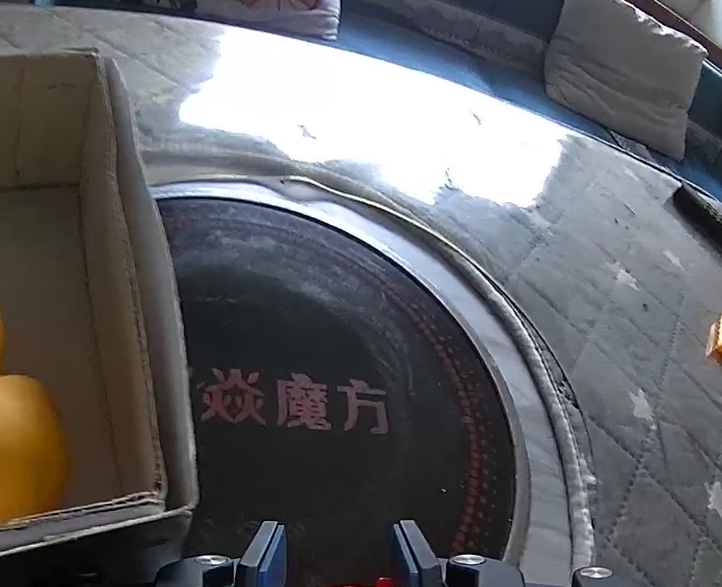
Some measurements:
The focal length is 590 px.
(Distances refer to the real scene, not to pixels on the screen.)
- Please estimate how far the spot at pixel <670, 6> lies from the spot at pixel <558, 38>.
- Straight line: 120.2 cm.
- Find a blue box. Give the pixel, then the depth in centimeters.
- This photo doesn't show any blue box.
- What's the 3D distance the black round hotplate @ <335, 378> to the spot at pixel <149, 2>?
- 129.6 cm or so.
- How far is the spot at pixel <118, 267> to the spot at pixel <488, 552>?
- Looks like 16.3 cm.
- Locate the cardboard box with one point.
- <131, 315>
